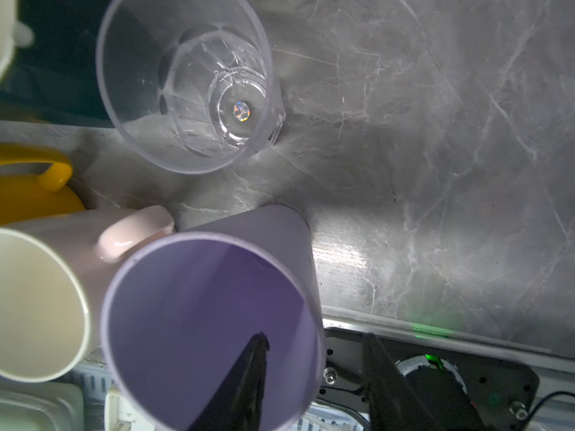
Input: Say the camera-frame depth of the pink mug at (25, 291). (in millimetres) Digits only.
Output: 165
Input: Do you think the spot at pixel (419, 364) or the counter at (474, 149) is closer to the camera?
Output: counter at (474, 149)
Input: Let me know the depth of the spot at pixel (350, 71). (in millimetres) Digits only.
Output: 181
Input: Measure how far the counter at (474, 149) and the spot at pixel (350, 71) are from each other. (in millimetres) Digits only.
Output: 115
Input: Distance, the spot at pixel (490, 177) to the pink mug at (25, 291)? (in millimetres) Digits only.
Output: 331
